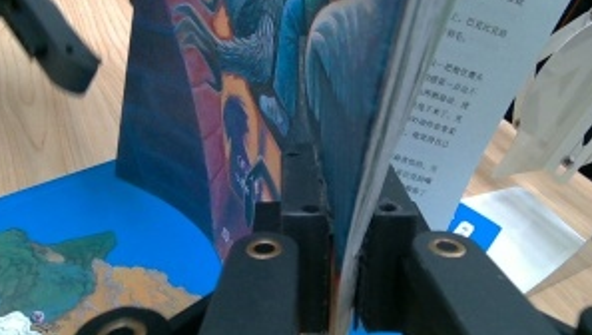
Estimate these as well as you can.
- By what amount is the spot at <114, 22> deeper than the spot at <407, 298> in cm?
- 33.3 cm
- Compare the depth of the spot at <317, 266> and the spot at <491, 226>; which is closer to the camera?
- the spot at <317, 266>
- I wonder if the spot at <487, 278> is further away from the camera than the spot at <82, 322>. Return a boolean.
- false
